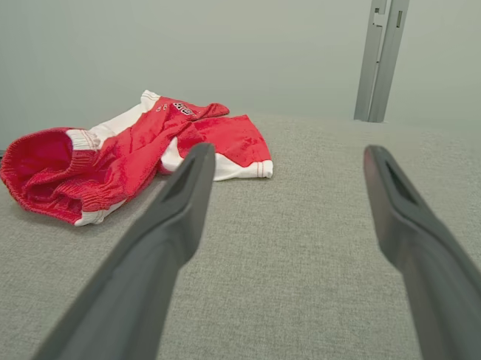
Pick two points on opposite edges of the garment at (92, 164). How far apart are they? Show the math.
Real size ≈ 27.4 cm
Endpoints: (7, 187), (251, 122)
Apparent size = √((251 − 7)² + (187 − 122)²) = 253 px
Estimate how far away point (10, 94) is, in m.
0.94
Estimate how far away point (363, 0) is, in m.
0.77
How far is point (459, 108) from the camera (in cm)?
85.6
